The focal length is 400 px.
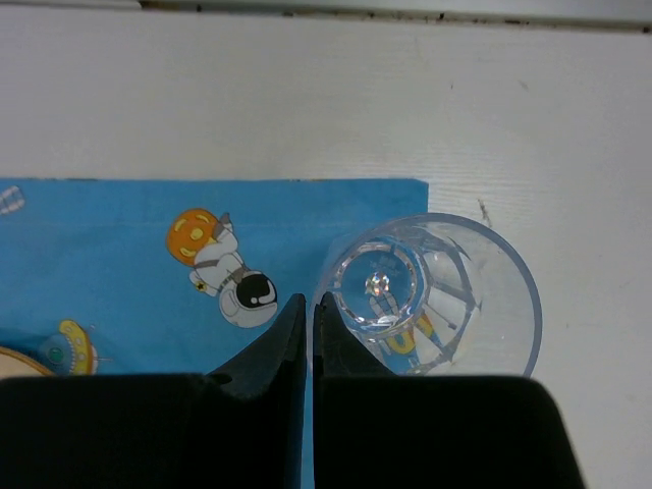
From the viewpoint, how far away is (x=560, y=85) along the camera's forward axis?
256mm

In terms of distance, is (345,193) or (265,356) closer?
(265,356)

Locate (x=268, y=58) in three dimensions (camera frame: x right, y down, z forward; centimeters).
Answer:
(-3.8, -12.1, 25.7)

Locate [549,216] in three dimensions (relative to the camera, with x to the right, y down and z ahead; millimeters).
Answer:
(142, -20, 257)

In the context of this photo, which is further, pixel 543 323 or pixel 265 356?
pixel 543 323

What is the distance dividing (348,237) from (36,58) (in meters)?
0.233

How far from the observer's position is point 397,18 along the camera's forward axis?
0.259 m

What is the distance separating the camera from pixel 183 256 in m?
0.254

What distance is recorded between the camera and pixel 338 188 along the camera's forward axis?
25.5 cm

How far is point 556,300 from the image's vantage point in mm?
257

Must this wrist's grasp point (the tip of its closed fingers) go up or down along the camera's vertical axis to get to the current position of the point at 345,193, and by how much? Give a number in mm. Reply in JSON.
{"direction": "up", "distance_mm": 54}

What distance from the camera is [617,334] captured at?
25.7cm

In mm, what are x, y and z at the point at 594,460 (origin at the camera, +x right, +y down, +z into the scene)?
(173, 139, 259)

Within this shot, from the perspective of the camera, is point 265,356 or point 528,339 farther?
point 528,339

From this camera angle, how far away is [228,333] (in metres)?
0.255

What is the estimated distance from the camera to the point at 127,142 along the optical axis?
0.844 ft

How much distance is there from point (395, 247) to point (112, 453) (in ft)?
0.729

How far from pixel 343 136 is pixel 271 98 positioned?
5.2 cm

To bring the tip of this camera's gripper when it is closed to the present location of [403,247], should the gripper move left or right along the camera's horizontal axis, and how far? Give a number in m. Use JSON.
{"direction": "right", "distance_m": 0.051}

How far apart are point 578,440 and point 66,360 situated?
0.333 metres

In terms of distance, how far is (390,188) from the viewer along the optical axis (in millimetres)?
254

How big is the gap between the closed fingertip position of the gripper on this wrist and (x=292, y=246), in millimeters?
108

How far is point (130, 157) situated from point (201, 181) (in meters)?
0.049

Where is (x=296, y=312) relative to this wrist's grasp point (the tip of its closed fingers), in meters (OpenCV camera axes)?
(-0.004, 0.000, -0.030)

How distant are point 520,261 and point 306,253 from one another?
137mm
